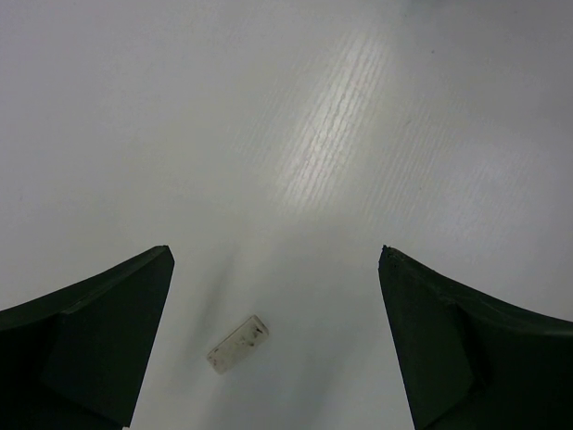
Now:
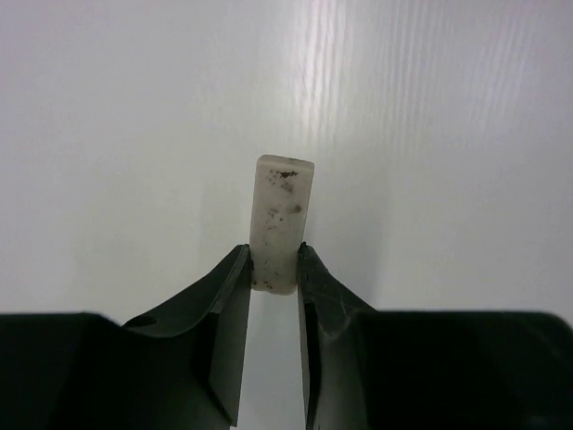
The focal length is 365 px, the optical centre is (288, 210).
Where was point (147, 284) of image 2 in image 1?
hidden
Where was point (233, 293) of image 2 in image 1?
on the gripper
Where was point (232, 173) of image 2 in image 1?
[222, 262]
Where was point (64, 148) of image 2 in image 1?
[108, 203]
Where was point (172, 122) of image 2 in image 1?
[193, 213]
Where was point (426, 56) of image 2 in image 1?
[377, 228]
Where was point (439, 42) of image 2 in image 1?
[387, 222]
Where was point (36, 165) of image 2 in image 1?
[82, 207]
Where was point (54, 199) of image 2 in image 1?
[85, 235]
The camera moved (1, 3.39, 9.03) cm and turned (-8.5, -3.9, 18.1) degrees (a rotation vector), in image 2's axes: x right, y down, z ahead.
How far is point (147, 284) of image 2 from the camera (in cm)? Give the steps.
Match in image 1: hidden, so can't triangulate
Depth ≈ 25.0 cm
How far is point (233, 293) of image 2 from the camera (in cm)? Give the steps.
Match in image 1: it moves with the camera, so can't triangulate
Depth ≈ 9.8 cm
